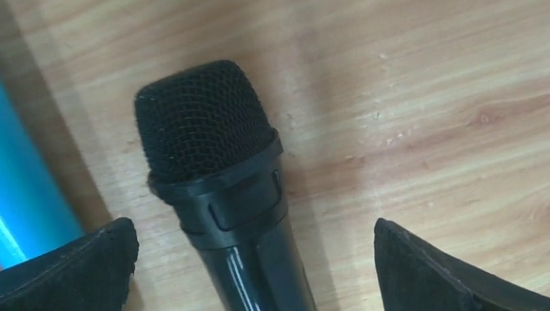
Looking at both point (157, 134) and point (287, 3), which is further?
point (287, 3)

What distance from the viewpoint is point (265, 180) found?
13.7 centimetres

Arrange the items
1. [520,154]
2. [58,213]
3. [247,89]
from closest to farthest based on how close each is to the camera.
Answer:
1. [247,89]
2. [58,213]
3. [520,154]

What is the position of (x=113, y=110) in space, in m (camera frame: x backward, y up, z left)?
(-0.167, 0.018, 0.066)

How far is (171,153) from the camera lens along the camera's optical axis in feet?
0.425

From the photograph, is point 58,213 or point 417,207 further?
point 417,207

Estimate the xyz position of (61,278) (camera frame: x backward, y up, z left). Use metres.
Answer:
(-0.094, -0.029, 0.051)

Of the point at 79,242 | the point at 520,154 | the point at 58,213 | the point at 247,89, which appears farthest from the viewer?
the point at 520,154

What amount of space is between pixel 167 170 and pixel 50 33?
79 mm

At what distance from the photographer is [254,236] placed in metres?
0.138

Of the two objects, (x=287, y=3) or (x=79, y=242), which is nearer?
(x=79, y=242)

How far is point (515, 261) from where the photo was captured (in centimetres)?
19.5

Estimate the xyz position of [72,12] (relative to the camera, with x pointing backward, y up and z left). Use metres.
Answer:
(-0.157, 0.054, 0.077)

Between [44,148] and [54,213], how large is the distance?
0.032m

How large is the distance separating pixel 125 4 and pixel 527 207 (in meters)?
0.193

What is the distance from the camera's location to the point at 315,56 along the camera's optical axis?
165 millimetres

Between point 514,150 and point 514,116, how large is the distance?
1.5 centimetres

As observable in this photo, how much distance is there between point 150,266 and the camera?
0.614 feet

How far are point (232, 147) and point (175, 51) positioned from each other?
0.057 metres

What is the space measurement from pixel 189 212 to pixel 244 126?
0.033 meters

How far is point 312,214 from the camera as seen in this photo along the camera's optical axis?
18.3 cm

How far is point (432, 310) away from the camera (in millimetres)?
91

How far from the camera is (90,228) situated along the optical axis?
18.1 centimetres
